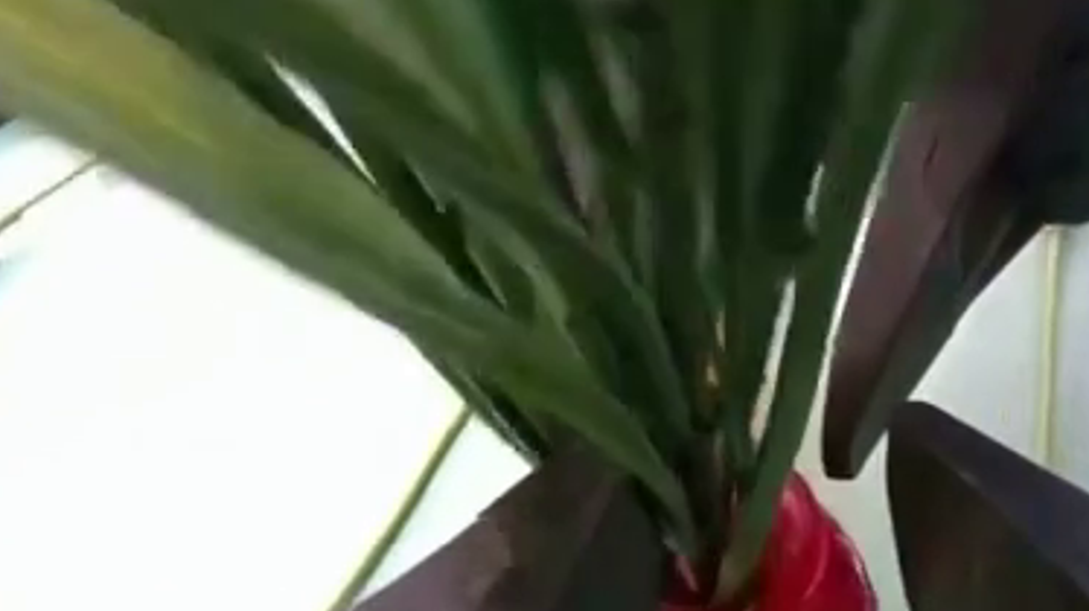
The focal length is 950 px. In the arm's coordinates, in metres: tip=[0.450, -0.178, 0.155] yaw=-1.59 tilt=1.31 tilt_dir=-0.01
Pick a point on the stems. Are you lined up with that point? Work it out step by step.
Stems: pixel (709, 336)
Spot straight below the gripper: (774, 527)
Error right in the picture ≈ -0.007 m
Error up in the picture ≈ -0.009 m (measured in the arm's xy plane; from this camera angle, the point appears above the landing spot)
Picture right, in the arm's axes = (cos(yaw), sin(yaw)) = (cos(-1.59), sin(-1.59)) = (-0.019, -1.000)
Picture up, in the arm's axes = (-sin(yaw), cos(yaw)) = (1.000, -0.019)
Move = error right · picture right + error up · picture up = -0.007 · (-0.019, -1.000) + (-0.009) · (1.000, -0.019) = (-0.009, 0.007) m
New position = tip + move = (0.450, -0.178) + (-0.009, 0.007) = (0.441, -0.171) m
Length of the move = √((-0.009)² + 0.007²) = 0.011 m
Lined up (within 0.02 m)? 0.011 < 0.02, so yes
